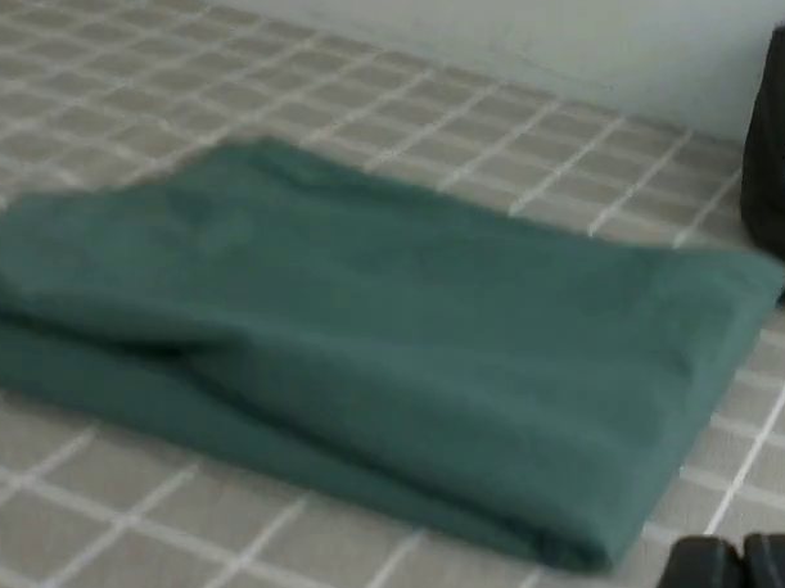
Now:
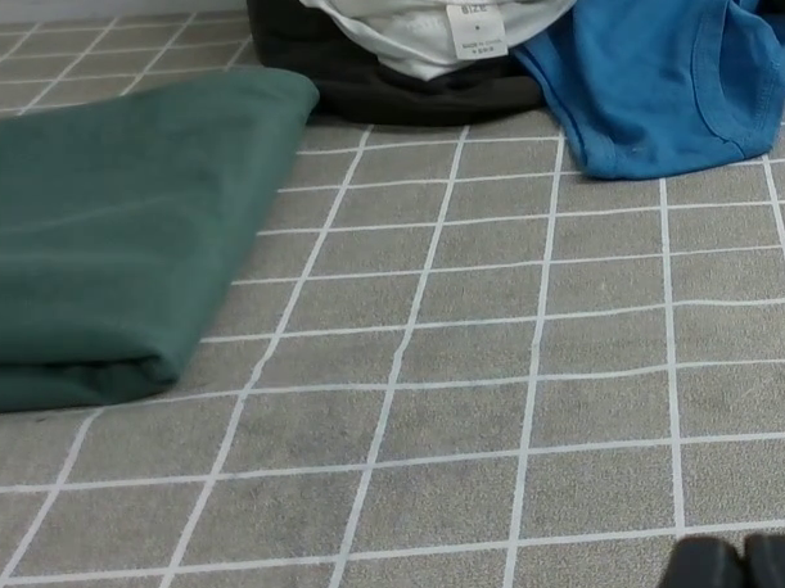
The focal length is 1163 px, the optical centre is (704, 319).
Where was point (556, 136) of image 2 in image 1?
out of view
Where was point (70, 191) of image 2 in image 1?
[563, 330]
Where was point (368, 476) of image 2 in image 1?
out of view
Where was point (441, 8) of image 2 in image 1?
out of view
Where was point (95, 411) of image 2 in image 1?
[533, 573]
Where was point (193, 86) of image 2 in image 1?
[688, 251]
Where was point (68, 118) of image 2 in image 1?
[575, 244]
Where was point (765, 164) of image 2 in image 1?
out of view
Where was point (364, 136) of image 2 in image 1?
out of view
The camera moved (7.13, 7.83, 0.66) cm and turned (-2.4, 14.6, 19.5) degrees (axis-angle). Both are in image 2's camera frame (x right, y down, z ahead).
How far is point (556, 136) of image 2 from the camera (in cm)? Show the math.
Same point in image 1: out of view, so can't triangulate
Depth ≈ 56.1 cm
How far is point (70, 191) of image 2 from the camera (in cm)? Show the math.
Same point in image 1: (563, 330)
Lens distortion: small
With the camera's turn undone = (563, 330) rotated by (2.4, -14.6, -19.5) degrees = (256, 383)
Shift in y = 383 - 191 = 192 px
Pixels from centre = 383 - 319 = 64 px
Depth = (focal length · move down - pixels from centre · move ahead) / shift = (1163 · 7.83 - 64 · 0.66) / 192 = (9106.29 - 42.24) / 192 = 9064.05 / 192 = 47.2 cm
